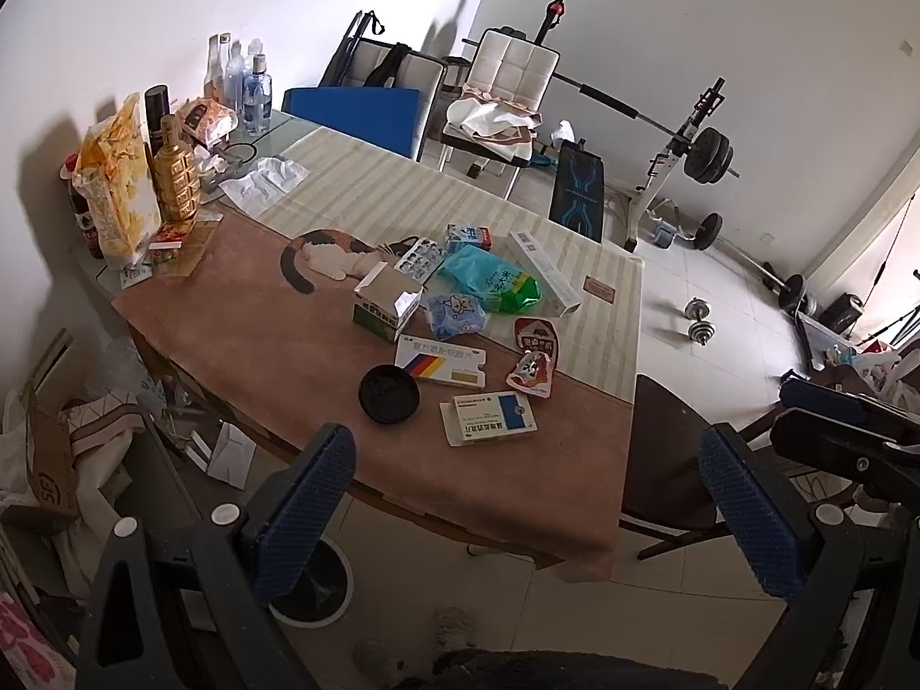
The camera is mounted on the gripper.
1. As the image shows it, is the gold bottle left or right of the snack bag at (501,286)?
left
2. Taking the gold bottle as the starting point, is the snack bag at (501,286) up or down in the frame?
down
